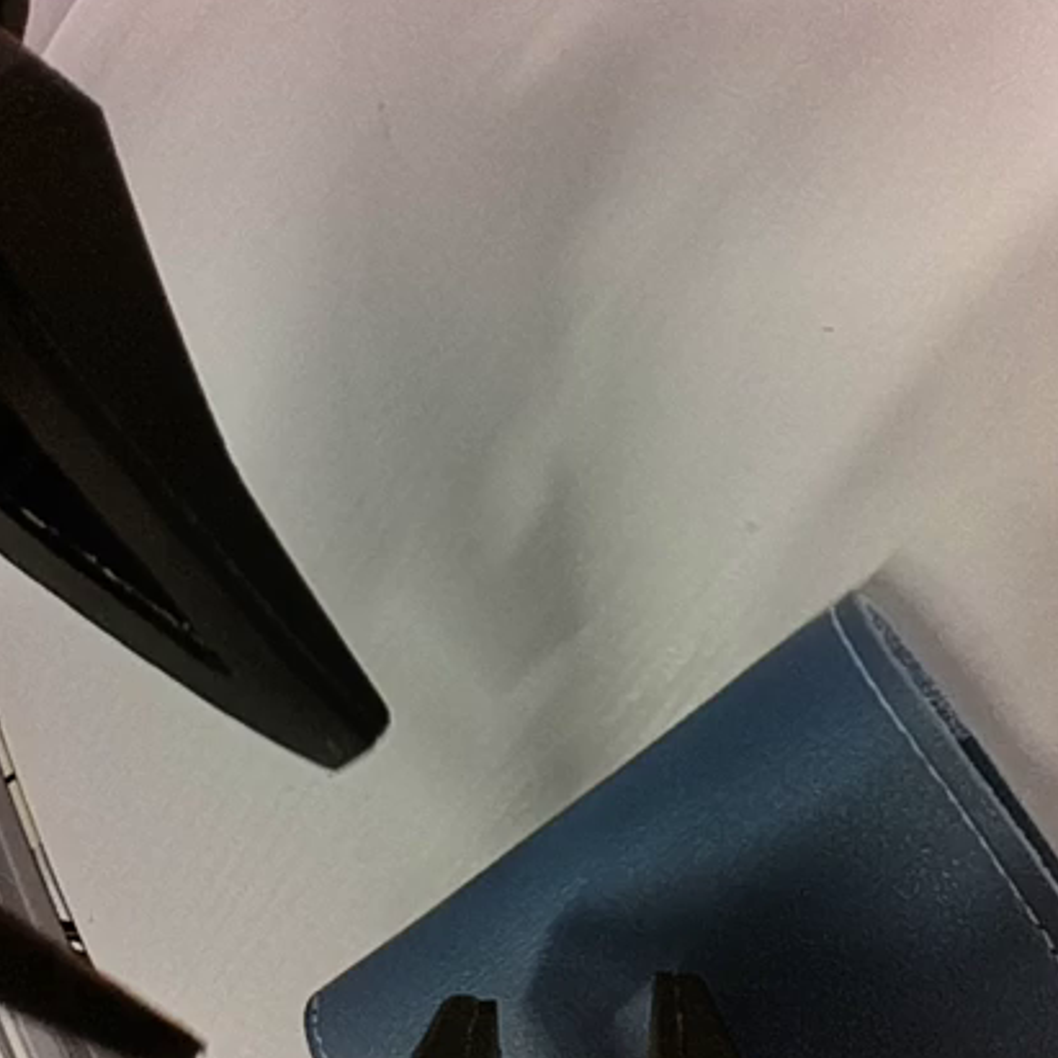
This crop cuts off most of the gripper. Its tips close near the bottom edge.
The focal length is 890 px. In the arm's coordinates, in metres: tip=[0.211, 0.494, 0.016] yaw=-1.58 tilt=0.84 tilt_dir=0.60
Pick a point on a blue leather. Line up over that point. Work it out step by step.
Blue leather: pixel (948, 1036)
Going straight down, the gripper lands at: (559, 1027)
Gap right in the picture ≈ 0.043 m
Gap up in the picture ≈ 0.000 m
Picture right, in the arm's axes = (cos(yaw), sin(yaw)) = (cos(-1.58), sin(-1.58)) = (-0.009, -1.000)
Picture up, in the arm's axes = (-sin(yaw), cos(yaw)) = (1.000, -0.009)
Move = gap right × picture right + gap up × picture up = 0.043 × (-0.009, -1.000) + 0.000 × (1.000, -0.009) = (0.000, -0.043) m
Goal = tip + move = (0.211, 0.494) + (0.000, -0.043) = (0.211, 0.451) m
Distance to move = √(0.000² + (-0.043)²) = 0.043 m
Already lined up (within 0.02 m)? 0.043 ≥ 0.02, so no
